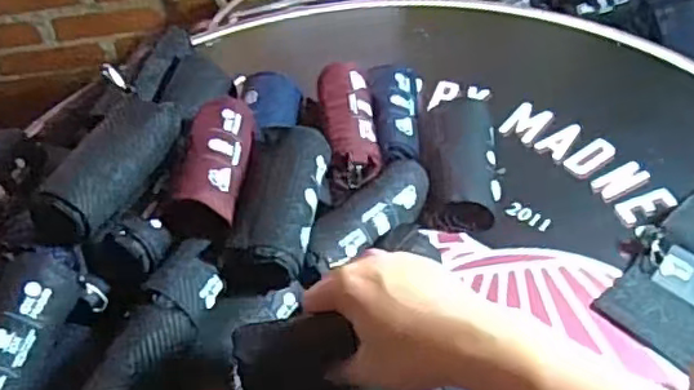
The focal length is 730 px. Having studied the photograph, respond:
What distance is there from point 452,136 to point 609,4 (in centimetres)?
68.2

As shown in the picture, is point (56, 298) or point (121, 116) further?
point (121, 116)

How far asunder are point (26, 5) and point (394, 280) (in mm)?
1268

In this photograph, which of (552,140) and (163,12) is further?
(163,12)

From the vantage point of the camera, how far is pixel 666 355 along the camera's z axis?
0.619m

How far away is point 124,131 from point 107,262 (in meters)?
0.114

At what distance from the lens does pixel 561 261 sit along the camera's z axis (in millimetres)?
699

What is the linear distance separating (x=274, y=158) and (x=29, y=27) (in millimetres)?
1041

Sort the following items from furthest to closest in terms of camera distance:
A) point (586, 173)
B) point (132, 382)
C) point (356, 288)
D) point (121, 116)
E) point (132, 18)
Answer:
point (132, 18)
point (586, 173)
point (121, 116)
point (132, 382)
point (356, 288)

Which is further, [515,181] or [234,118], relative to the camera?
[515,181]

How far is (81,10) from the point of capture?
1459 mm

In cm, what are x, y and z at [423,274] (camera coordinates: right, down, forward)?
(4.9, 5.0, 46.2)

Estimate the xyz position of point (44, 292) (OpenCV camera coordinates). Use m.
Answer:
(-0.227, 0.073, 0.547)

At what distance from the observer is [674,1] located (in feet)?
4.114

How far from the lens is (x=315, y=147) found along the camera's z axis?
668mm

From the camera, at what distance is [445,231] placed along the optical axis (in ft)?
2.407

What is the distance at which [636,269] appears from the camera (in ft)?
2.216

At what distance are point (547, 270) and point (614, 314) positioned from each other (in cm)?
7.2

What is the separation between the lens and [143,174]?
0.620 meters

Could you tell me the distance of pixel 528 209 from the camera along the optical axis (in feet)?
2.428

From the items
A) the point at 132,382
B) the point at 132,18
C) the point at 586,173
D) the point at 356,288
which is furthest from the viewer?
the point at 132,18

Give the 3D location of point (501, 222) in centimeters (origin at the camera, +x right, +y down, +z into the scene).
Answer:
(15.5, 2.8, 73.3)

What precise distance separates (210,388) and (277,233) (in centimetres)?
13.5
